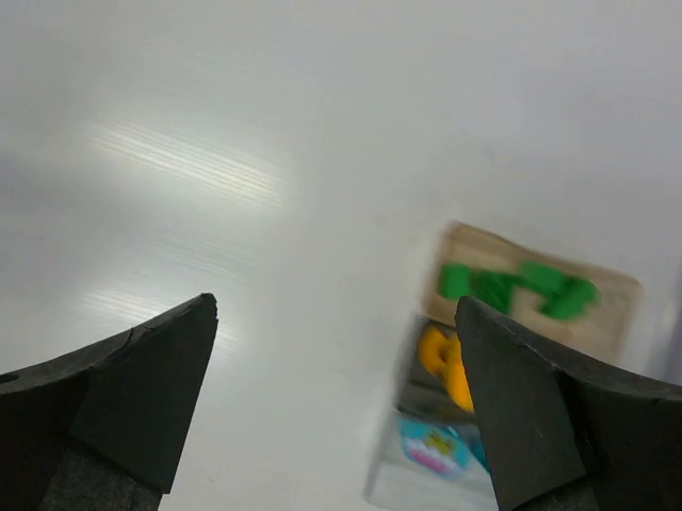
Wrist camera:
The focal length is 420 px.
What's the camera's distance to the surface at (146, 416)? Round it. Tell me briefly.
Answer:
Seen from the camera, the surface at (146, 416) lies at a depth of 10 cm.
Judging from the image, how far is the surface at (146, 416) from the surface at (411, 197)? Round it. Tell me briefly.
Answer:
distance from the surface at (146, 416) to the surface at (411, 197) is roughly 33 cm
What's the distance to the surface at (411, 197) from the camera position? Round it. Tell me briefly.
Answer:
In camera coordinates, the surface at (411, 197) has a depth of 40 cm.
Is the surface at (357, 303) more distant from the camera than 80 cm? Yes or no?
Answer:
no
what is distance between the surface at (176, 28) and the surface at (357, 303)
Round it. Tell me briefly.
Answer:
The straight-line distance between the surface at (176, 28) and the surface at (357, 303) is 32 cm.
